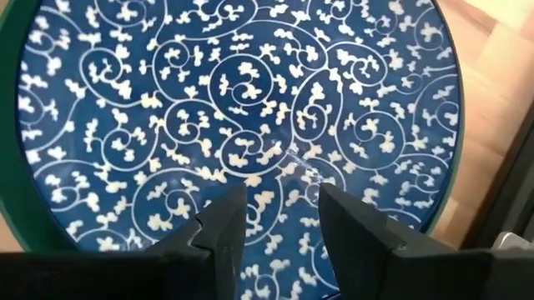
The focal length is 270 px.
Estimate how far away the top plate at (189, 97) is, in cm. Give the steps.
Actual size ~ 20.6 cm
Edges: (25, 149), (455, 149)
Apparent size = 455 - 25 = 430 px
Distance = focal length * actual size / apparent size = 270 * 20.6 / 430 = 12.9 cm
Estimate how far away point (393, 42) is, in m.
0.145
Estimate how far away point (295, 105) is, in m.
0.143
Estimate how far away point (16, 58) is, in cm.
12.8
